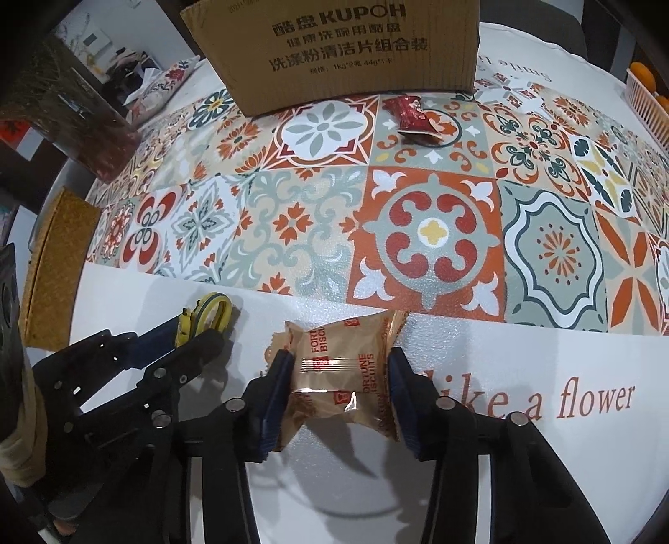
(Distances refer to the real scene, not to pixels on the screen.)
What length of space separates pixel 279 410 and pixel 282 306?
7.8cm

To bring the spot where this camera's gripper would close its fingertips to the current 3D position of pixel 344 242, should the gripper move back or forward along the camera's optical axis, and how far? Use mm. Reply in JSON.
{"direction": "forward", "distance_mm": 29}

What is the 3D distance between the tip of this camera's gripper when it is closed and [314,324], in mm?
29

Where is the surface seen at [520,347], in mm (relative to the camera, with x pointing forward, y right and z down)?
(117, 104, 33)

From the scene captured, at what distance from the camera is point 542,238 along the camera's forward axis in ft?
0.421

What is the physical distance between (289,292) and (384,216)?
0.249 feet

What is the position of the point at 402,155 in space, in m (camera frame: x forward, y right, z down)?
(0.167, 0.047, -0.097)

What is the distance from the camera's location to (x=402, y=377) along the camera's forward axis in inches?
3.74

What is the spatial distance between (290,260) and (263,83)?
6.98 inches

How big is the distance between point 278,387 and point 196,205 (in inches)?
7.61

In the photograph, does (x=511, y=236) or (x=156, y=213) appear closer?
(x=511, y=236)

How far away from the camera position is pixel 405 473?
11.4 centimetres

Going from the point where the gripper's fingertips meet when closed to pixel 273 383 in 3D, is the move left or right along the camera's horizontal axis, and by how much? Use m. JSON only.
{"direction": "left", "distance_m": 0.026}

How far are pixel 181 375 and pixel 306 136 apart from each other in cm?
20.3

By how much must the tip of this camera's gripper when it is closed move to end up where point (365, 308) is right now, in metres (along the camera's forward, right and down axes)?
(0.016, 0.014, -0.025)

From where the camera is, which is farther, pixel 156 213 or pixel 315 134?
pixel 156 213

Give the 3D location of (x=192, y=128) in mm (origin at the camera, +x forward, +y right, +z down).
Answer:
(260, -199, -218)

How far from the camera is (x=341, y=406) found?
0.344 ft

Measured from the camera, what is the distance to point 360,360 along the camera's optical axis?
0.108 meters

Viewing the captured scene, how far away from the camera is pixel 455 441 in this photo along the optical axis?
0.059m

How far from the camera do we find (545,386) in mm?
106

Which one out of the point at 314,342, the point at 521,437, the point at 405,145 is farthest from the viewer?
the point at 405,145

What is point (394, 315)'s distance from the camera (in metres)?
0.124

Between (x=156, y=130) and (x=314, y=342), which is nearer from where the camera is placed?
(x=314, y=342)

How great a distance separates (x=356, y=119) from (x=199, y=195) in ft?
0.521

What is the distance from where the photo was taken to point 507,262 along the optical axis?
0.131 m

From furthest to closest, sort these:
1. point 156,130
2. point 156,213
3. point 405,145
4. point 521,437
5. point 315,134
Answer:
point 156,130 → point 156,213 → point 315,134 → point 405,145 → point 521,437
